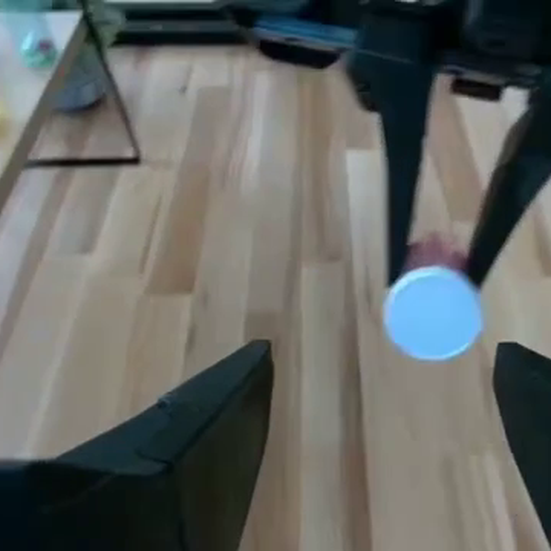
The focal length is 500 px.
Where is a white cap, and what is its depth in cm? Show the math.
Location: (432, 305)
Edges: (384, 313), (482, 313)
Size in pixels = 482 - 384 = 98 px
Actual size ≈ 3.1 cm
Depth = focal length × actual size / size in pixels = 500 × 3.1 / 98 = 15.8 cm
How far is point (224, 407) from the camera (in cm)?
7.2
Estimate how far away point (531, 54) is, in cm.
15.6
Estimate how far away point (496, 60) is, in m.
0.16
